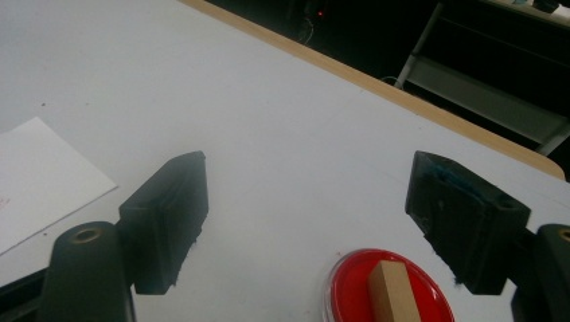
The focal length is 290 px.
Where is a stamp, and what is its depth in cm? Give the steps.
Position in the image: (390, 293)
Endpoints: (372, 296), (411, 289)
Size in the image = sqrt((411 - 372)^2 + (296 - 289)^2) = 40 px
True size: about 2.3 cm
Distance from the camera = focal length * true size / size in the image = 290 * 2.3 / 40 = 16.7 cm
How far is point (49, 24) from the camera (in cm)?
37.0
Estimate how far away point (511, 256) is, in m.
0.068
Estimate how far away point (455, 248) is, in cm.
7.7
